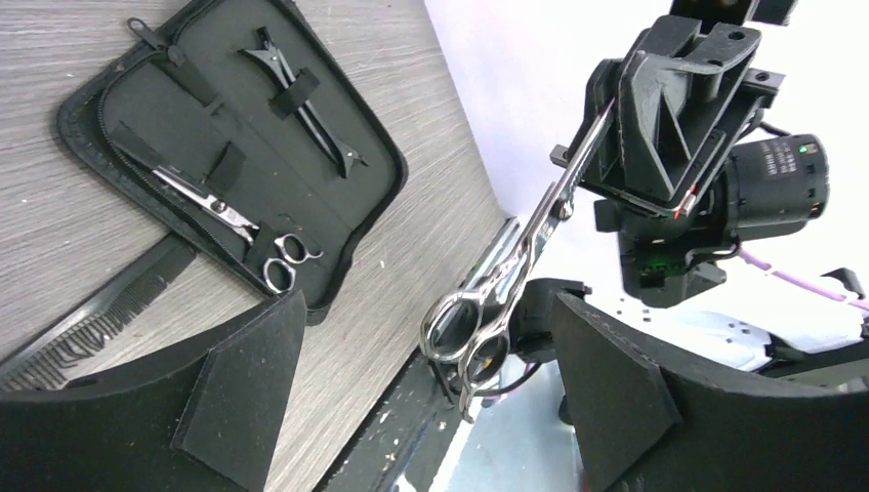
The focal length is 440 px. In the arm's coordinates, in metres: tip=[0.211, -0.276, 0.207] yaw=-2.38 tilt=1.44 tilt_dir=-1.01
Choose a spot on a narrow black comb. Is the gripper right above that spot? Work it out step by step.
Narrow black comb: pixel (71, 340)
Spot straight below the gripper: (139, 365)
Gap right in the picture ≈ -0.035 m
Gap up in the picture ≈ 0.006 m
Picture right, in the arm's axes = (cos(yaw), sin(yaw)) = (cos(-2.38), sin(-2.38)) = (-0.724, -0.690)
Picture up, in the arm's axes = (-sin(yaw), cos(yaw)) = (0.690, -0.724)
Move = gap right × picture right + gap up × picture up = -0.035 × (-0.724, -0.690) + 0.006 × (0.690, -0.724) = (0.029, 0.020) m
New position = tip + move = (0.211, -0.276) + (0.029, 0.020) = (0.240, -0.256) m
Distance to move = √(0.029² + 0.020²) = 0.035 m
Lined up (within 0.02 m)? 0.035 ≥ 0.02, so no
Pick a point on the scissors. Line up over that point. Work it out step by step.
Scissors: pixel (200, 197)
Spot straight below the gripper: (139, 365)
Gap right in the picture ≈ 0.000 m
Gap up in the picture ≈ 0.105 m
Picture right, in the arm's axes = (cos(yaw), sin(yaw)) = (cos(-2.38), sin(-2.38)) = (-0.724, -0.690)
Picture up, in the arm's axes = (-sin(yaw), cos(yaw)) = (0.690, -0.724)
Move = gap right × picture right + gap up × picture up = 0.000 × (-0.724, -0.690) + 0.105 × (0.690, -0.724) = (0.072, -0.076) m
New position = tip + move = (0.211, -0.276) + (0.072, -0.076) = (0.283, -0.352) m
Distance to move = √(0.072² + (-0.076)²) = 0.105 m
Lined up before moving (within 0.02 m)? 0.105 ≥ 0.02, so no
